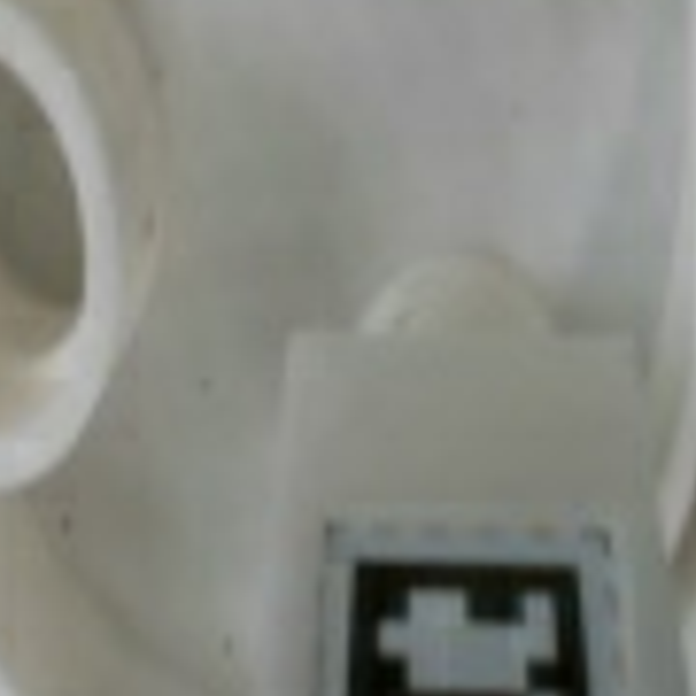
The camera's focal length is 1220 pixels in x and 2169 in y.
distance camera the surface at [297, 235] around 6.2 inches
please estimate depth for the surface at [483, 19] around 5.9 inches
Please tell me the depth of the surface at [81, 467] as seen from the camera. around 6.6 inches
Can you tell how far the surface at [297, 212] is from the camera? around 6.2 inches
Is the surface at [483, 243] nearer than 2 inches to the camera or not? Write 1 for yes and 0 for no. 0
Could you tell me how far apart the surface at [638, 181] and the surface at [297, 235] really are? around 1.7 inches
Need depth of the surface at [483, 228] from the camera. around 6.1 inches
